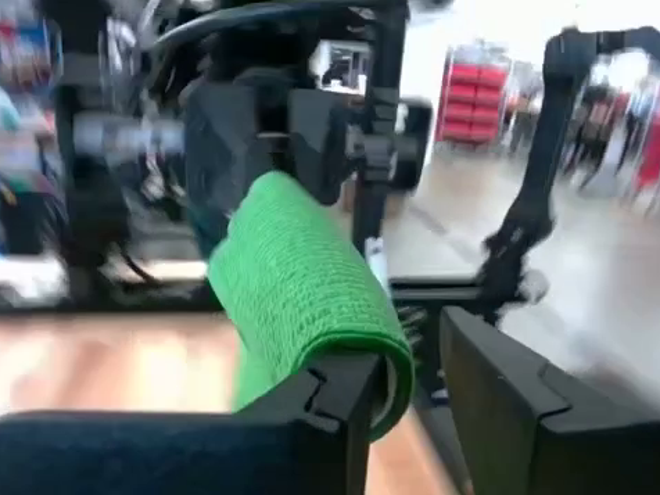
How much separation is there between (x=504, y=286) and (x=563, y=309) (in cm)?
204.8

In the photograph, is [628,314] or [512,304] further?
[628,314]

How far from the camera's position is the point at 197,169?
0.205 m

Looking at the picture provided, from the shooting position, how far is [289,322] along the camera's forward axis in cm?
10.2

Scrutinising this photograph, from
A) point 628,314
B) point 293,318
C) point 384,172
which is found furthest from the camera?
point 628,314

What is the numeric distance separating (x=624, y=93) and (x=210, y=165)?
5021 mm

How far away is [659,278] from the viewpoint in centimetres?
296.8

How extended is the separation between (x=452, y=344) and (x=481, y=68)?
190.03 inches

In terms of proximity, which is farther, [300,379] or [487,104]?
[487,104]

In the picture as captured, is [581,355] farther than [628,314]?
No

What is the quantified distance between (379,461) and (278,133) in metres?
0.311

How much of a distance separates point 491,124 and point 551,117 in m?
4.228

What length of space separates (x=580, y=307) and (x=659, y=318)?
0.458 metres

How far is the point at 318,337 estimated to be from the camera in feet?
0.300

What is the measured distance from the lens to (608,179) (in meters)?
4.335

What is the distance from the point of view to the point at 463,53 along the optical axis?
14.135 feet

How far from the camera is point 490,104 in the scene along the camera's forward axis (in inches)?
174.12

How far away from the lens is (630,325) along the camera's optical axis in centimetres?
232.1

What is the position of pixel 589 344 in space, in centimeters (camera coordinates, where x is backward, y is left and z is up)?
(-209.2, -127.4, -47.7)

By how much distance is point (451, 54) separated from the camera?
4.322m

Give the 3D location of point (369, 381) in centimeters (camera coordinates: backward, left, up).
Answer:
(-7.2, -0.6, -2.2)

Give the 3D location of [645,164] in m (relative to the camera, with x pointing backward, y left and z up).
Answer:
(-4.169, -3.115, 0.824)

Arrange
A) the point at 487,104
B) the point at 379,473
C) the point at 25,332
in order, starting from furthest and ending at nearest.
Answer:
the point at 487,104
the point at 25,332
the point at 379,473
